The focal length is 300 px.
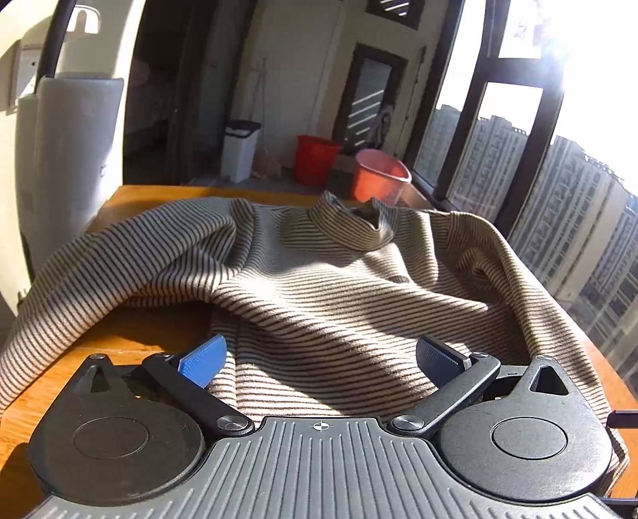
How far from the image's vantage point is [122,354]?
6.15 inches

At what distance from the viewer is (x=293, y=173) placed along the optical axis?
2.173 m

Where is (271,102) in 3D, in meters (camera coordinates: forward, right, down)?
(1.988, -0.347, -1.227)

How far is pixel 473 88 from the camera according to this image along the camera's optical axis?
142.8cm

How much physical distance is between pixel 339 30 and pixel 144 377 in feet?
8.105

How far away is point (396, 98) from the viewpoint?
2080 millimetres

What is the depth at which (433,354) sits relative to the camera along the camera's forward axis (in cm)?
11.9

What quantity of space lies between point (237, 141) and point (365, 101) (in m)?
1.105

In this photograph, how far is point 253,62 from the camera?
1818mm

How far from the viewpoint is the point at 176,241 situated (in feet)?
0.611

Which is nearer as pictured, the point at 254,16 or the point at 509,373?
the point at 509,373

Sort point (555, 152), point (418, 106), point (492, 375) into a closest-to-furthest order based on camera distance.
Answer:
point (492, 375) → point (555, 152) → point (418, 106)

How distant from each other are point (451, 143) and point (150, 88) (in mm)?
2047

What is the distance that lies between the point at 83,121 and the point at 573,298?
138.0 cm

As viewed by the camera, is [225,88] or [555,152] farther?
[225,88]

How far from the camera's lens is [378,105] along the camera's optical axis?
2119mm

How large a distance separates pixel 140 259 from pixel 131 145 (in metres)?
2.043

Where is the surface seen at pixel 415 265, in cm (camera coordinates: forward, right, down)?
(25.9, 8.7, -0.1)

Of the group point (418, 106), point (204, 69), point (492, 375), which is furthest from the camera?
point (418, 106)

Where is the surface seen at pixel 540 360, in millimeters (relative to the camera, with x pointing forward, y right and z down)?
(80, 78, 33)

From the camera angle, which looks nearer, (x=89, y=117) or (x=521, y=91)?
(x=89, y=117)

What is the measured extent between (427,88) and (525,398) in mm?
2576

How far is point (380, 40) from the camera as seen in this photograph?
1810mm
